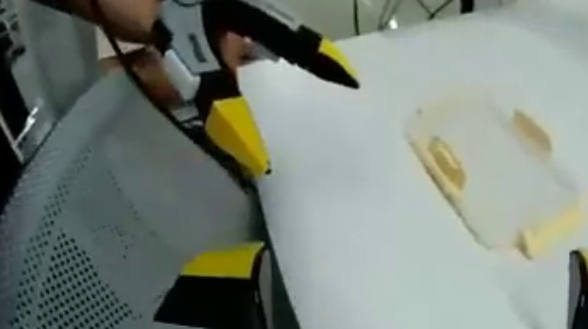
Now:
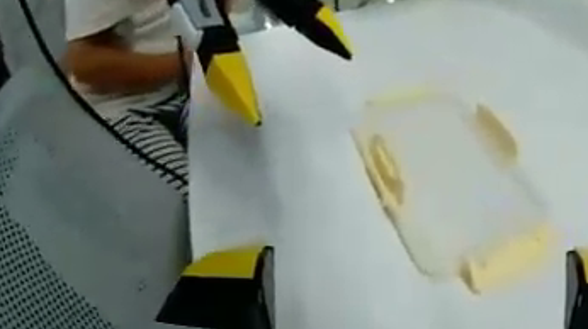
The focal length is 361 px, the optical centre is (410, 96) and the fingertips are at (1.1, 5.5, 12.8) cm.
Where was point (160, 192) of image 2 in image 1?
[231, 193]
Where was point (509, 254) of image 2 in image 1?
[553, 229]
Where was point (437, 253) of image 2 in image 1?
[495, 230]
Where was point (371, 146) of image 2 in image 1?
[430, 146]
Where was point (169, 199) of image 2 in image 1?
[239, 199]
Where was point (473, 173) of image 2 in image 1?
[516, 165]
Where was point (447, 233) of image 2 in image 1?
[502, 213]
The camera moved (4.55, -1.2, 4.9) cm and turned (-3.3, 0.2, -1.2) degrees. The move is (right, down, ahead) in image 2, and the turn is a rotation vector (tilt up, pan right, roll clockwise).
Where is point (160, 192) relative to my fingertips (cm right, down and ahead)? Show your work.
In image 1: (231, 193)
Lens distortion: too large to triangulate
Depth by eye ≈ 23.3 cm
Right of the camera ≈ -20.2 cm
Down from the camera ≈ 7.8 cm
Offset = (right, down, depth) − fingertips = (-20.2, 7.8, 23.3) − (1.1, 5.5, 12.8) = (-21.3, 2.3, 10.5) cm
If I closed now, would that point be between the fingertips? no
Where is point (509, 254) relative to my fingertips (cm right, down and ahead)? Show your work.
In image 1: (553, 229)
Lens distortion: large, but it mostly cancels out here
Corrected for the turn = (553, 229) rotated by (3.3, -0.2, 1.2) degrees = (546, 209)
Disparity in y = 209 − 254 = -45 px
Pixels from centre = 209 − 96 = 113 px
Depth = (focal length × move down − pixels from centre × move ahead) ÷ disparity = (361 × (-1.2) − 113 × 4.9) ÷ (-45) = (-433.2 − 553.7) ÷ (-45) = -986.9 ÷ (-45) = 21.9 cm
Right of the camera ≈ 6.6 cm
Down from the camera ≈ 10.6 cm
Offset = (right, down, depth) − fingertips = (6.6, 10.6, 21.9) − (1.1, 5.5, 12.8) = (5.5, 5.1, 9.1) cm
If I closed now, would that point be between the fingertips? no
